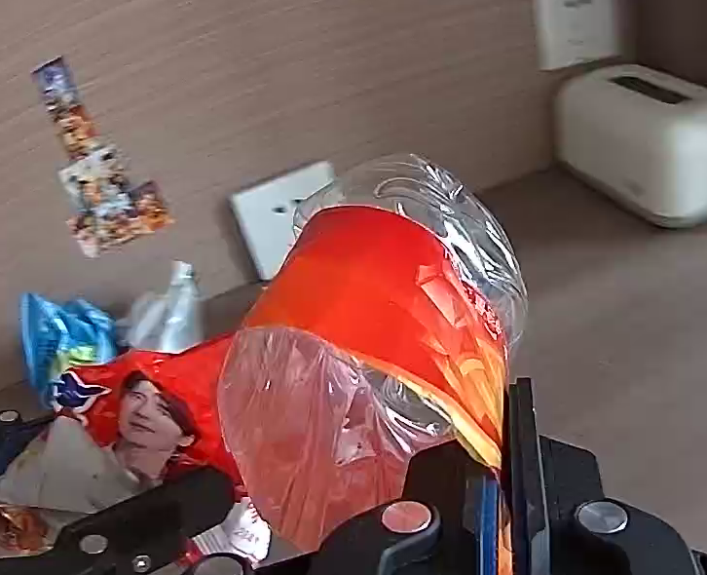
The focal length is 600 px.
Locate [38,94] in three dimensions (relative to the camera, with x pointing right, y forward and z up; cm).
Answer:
(-25.6, 40.5, 14.1)

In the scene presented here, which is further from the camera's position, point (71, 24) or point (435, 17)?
point (435, 17)

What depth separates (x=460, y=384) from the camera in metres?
0.102

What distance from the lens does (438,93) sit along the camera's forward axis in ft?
1.626

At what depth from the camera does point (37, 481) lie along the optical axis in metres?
0.158

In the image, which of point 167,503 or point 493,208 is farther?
point 493,208

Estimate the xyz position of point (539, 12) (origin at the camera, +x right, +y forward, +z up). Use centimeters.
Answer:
(15.7, 47.4, 24.7)

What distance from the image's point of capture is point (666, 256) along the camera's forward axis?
1.340ft

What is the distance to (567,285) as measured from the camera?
16.43 inches

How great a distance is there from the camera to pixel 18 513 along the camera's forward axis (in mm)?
163

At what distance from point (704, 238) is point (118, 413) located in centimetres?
43.3

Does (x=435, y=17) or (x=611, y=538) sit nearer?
(x=611, y=538)

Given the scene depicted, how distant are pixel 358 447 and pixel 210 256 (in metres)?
0.433

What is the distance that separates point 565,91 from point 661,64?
0.339 ft

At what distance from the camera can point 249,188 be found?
494mm

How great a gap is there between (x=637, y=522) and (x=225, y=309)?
473 millimetres

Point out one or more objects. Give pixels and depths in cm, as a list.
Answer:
- bottle (389, 317): 10.8 cm
- snack bag (134, 423): 16.0 cm

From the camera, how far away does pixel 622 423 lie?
307mm
